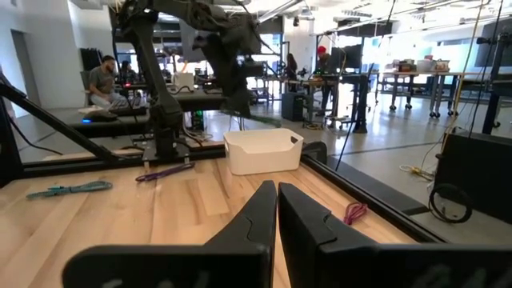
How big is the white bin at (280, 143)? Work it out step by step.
True size: about 19.0 cm
Edges: (226, 154), (301, 148)
Size in pixels = sqrt((301 - 226)^2 + (154 - 148)^2) = 75 px
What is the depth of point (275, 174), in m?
0.654
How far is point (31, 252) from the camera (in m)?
0.378
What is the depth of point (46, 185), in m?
0.589
